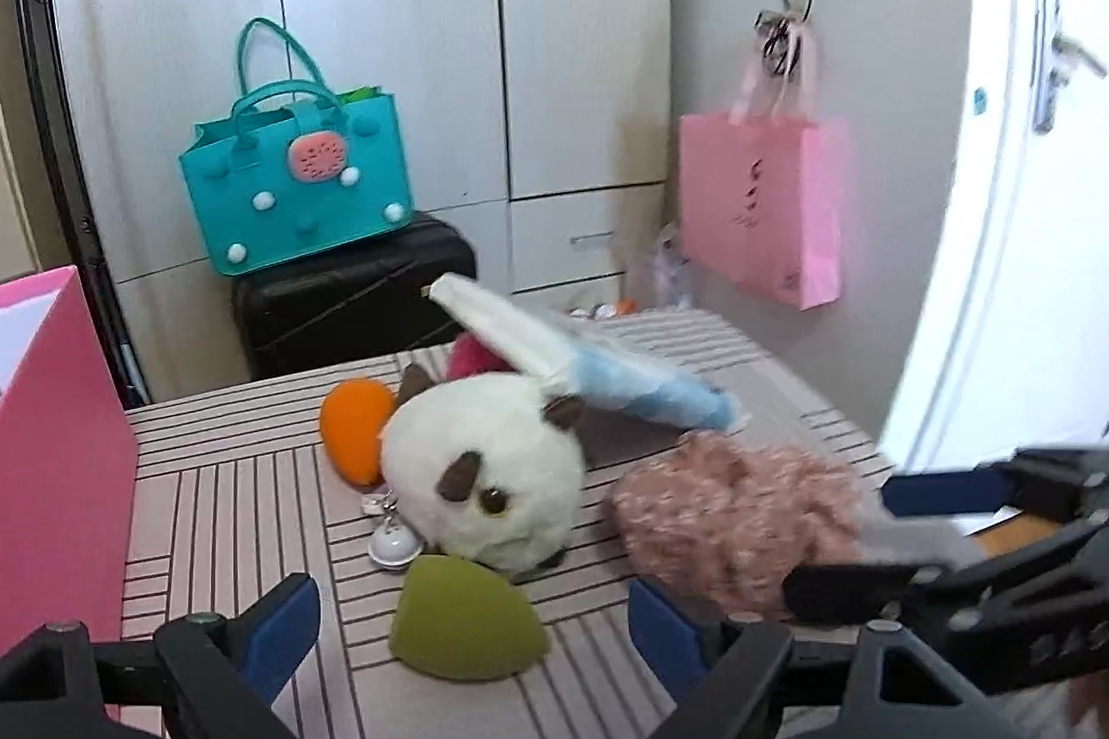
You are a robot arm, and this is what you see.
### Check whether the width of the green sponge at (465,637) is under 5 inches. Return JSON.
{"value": true}

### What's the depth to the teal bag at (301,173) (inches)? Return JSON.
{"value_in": 30.0}

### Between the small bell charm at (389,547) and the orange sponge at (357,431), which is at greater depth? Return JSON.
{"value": "orange sponge"}

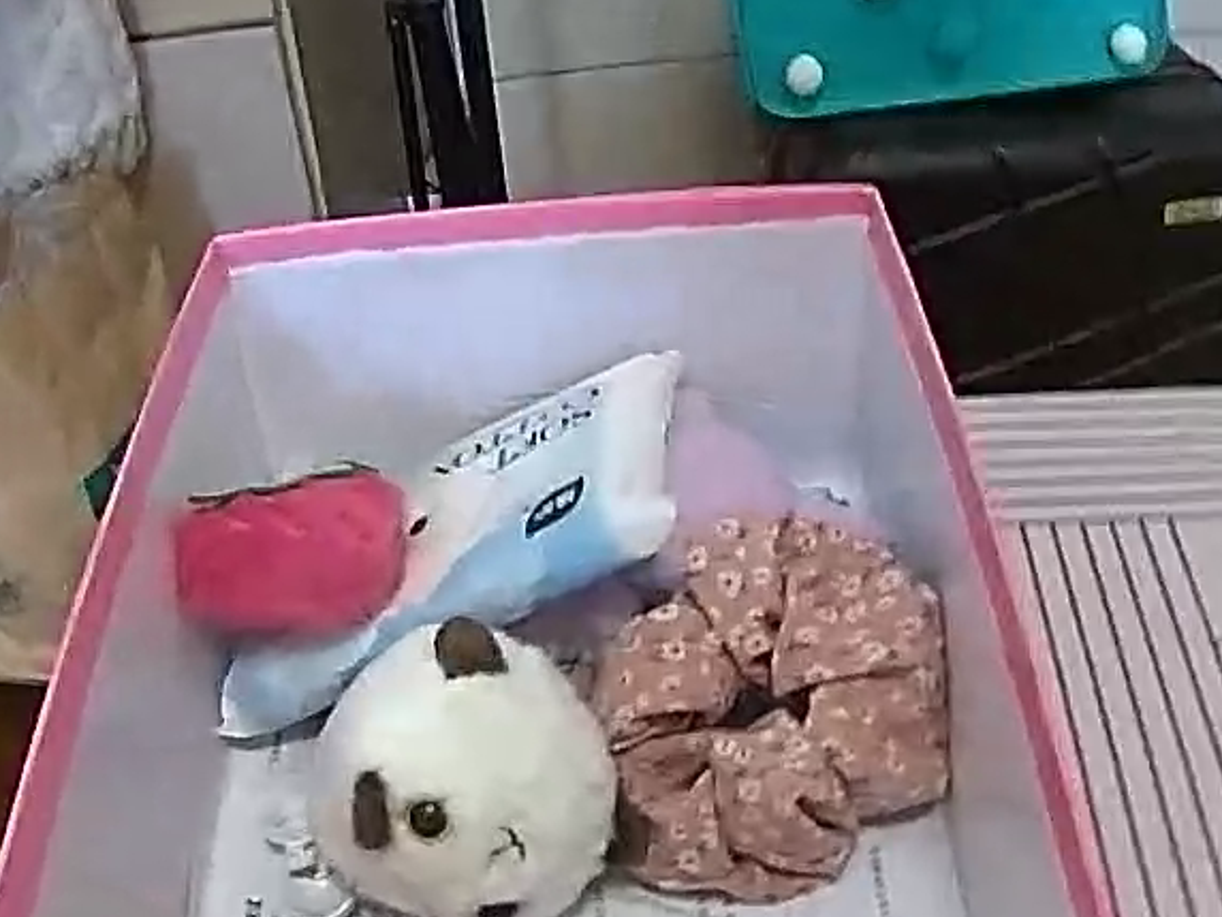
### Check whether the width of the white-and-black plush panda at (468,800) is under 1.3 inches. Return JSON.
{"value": false}

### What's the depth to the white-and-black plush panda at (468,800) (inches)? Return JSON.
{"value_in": 13.9}

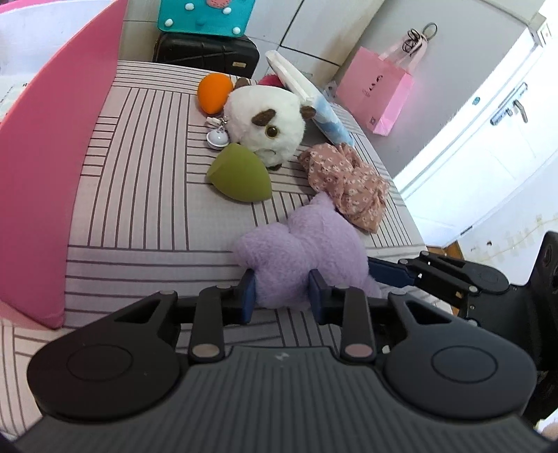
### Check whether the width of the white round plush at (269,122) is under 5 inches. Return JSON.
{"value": true}

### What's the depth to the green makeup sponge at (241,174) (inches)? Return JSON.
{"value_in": 7.6}

